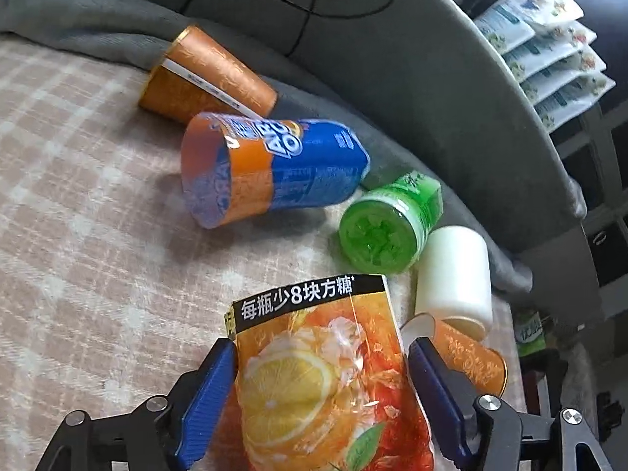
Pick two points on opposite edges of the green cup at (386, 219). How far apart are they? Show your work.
Physical span ≈ 6.1 cm
Opposite edges: (353, 202), (426, 241)
Span in the image = √((426 − 353)² + (241 − 202)²) = 83 px
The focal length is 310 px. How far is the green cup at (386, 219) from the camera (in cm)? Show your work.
Distance = focal length × physical span / span in the image = 310 × 6.1 / 83 = 22.8 cm
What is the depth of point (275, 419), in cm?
9.4
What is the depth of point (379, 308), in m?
0.116
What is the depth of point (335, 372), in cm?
9.8
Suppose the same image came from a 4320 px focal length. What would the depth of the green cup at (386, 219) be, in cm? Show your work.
Distance = focal length × physical span / span in the image = 4320 × 6.1 / 83 = 317.5 cm
